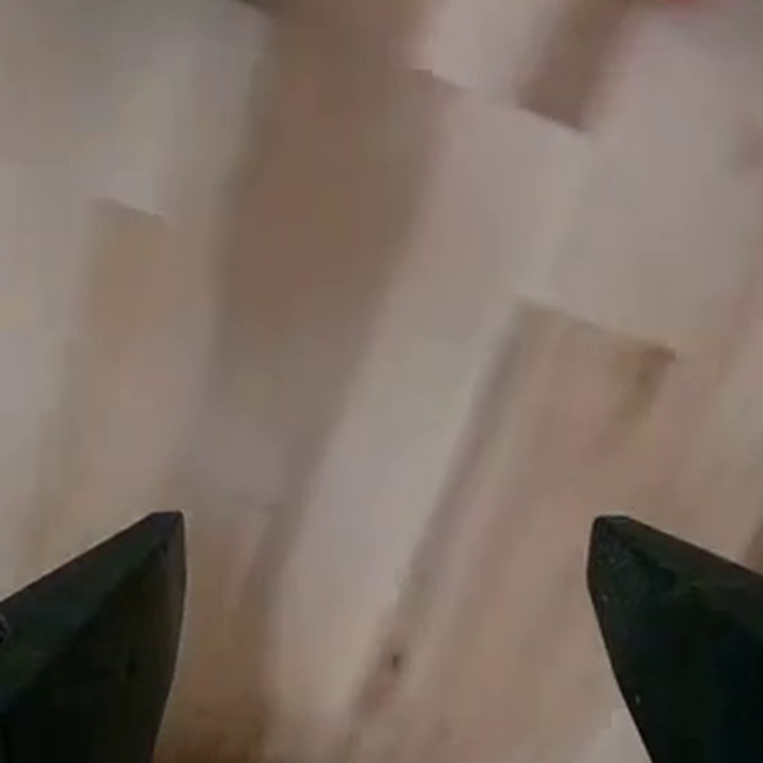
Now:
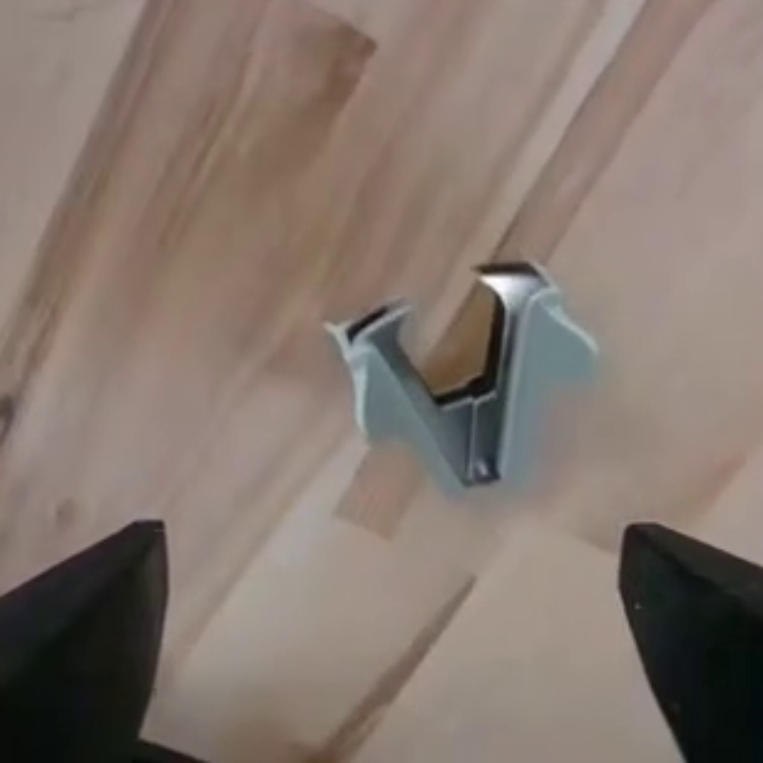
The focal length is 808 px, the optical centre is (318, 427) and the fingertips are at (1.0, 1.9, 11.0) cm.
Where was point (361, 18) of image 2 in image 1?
[661, 341]
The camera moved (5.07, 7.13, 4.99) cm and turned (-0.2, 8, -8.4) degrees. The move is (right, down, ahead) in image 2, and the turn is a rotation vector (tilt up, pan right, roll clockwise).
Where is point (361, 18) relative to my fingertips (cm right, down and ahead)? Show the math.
In image 1: (661, 341)
Lens distortion: small
Corrected for the turn = (661, 341) rotated by (0.2, -8, 8.4) degrees = (543, 383)
Disparity in y = 383 - 18 = 365 px
Pixels from centre = 383 - 427 = -44 px
Depth = (focal length × move down - pixels from centre × move ahead) / disparity = (808 × 7.13 - (-44) × 4.99) / 365 = (5761.04 - (-219.56)) / 365 = 5980.6 / 365 = 16.4 cm
Right of the camera = (x - centre x) × depth / focal length = (361 - 318) × 16.4 / 808 = 0.9 cm
Down from the camera = (y - centre y) × depth / focal length = (18 - 427) × 16.4 / 808 = -8.3 cm
Offset = (right, down, depth) - fingertips = (0.9, -8.3, 16.4) - (1.0, 1.9, 11.0) = (-0.1, -10.2, 5.4) cm
Is that point where the fingertips would close? no
